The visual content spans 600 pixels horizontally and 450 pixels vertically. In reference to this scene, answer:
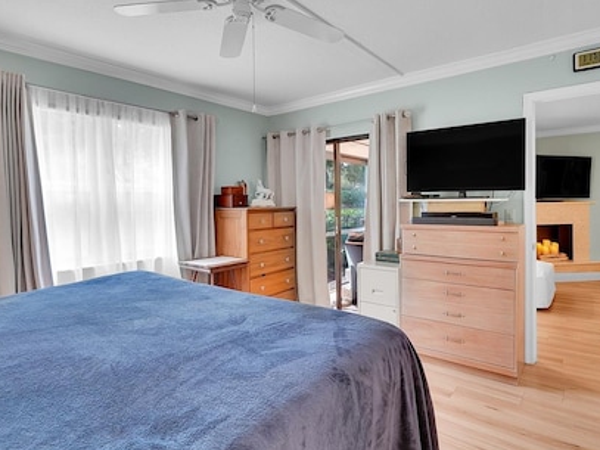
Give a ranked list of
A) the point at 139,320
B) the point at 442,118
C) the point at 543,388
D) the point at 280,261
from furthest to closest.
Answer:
1. the point at 280,261
2. the point at 442,118
3. the point at 543,388
4. the point at 139,320

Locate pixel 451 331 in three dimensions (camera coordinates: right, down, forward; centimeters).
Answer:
(117, 82, 297)

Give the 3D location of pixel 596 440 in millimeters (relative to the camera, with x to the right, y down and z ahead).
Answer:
(1598, 1158, 2126)

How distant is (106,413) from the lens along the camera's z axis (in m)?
0.86

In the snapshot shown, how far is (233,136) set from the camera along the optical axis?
4333mm

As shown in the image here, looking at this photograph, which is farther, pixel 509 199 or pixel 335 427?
pixel 509 199

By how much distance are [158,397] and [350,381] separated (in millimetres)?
525

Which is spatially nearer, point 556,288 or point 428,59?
point 428,59

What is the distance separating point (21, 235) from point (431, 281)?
10.3 feet

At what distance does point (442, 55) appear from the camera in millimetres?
3036

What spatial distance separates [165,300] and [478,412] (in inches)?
80.0

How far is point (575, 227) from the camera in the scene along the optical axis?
19.5 feet

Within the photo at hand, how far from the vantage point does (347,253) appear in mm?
4586

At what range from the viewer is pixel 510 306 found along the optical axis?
2.71 m

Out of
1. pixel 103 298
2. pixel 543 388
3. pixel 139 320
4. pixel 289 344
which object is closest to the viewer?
pixel 289 344

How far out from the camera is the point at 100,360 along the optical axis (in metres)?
1.13

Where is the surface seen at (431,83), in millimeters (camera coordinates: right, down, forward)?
(1216, -1331, 3425)

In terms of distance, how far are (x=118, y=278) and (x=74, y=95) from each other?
5.61ft

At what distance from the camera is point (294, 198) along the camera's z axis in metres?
4.52

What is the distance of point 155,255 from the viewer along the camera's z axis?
3587 mm

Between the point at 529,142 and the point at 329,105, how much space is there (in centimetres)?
207

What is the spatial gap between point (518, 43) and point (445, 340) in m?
2.35
